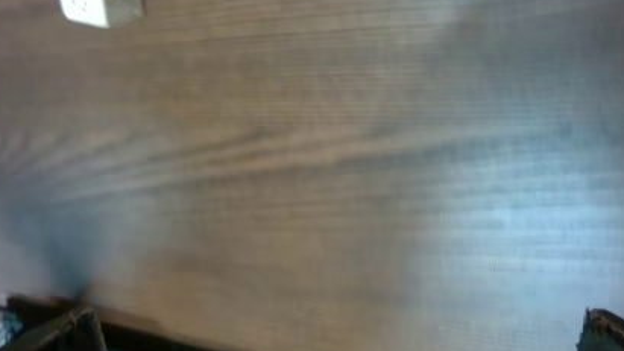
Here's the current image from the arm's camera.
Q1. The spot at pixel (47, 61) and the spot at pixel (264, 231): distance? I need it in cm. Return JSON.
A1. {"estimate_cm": 19.1}

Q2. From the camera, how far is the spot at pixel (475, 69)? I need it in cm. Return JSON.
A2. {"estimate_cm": 20.9}

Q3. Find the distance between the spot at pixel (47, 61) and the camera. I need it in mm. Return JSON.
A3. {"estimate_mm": 343}

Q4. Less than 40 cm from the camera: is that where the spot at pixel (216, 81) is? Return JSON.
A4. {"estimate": true}

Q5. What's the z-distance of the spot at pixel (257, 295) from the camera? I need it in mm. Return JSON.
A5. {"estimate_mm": 364}

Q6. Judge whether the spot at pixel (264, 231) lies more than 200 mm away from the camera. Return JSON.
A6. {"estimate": true}

